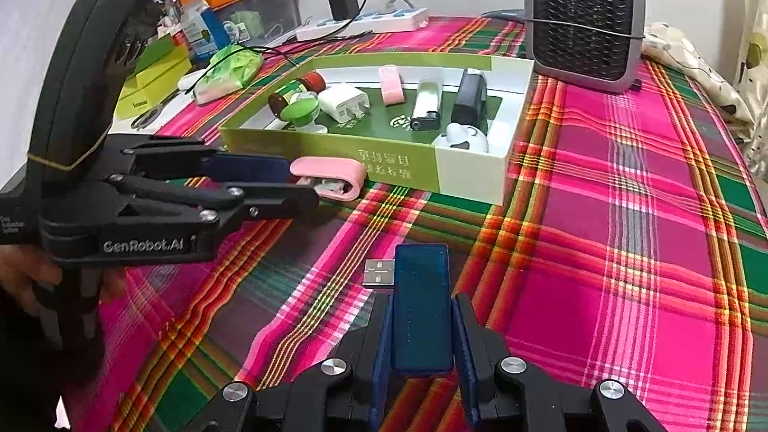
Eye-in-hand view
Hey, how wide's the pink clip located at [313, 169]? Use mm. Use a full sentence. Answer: Width-wise, the pink clip located at [313, 169] comes in at 26 mm.
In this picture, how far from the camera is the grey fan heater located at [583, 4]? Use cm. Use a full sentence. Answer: The grey fan heater located at [583, 4] has a depth from the camera of 21.0 cm.
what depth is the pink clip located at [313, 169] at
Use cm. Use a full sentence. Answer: The pink clip located at [313, 169] appears at a camera distance of 19.4 cm.
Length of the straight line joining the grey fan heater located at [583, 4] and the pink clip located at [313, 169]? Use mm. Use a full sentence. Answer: The 3D distance between the grey fan heater located at [583, 4] and the pink clip located at [313, 169] comes to 263 mm.
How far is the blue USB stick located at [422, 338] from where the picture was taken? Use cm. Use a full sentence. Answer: From the lens, the blue USB stick located at [422, 338] is about 10.8 cm away.
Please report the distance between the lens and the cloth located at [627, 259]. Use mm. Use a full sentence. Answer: Looking through the camera, the cloth located at [627, 259] is about 144 mm away.
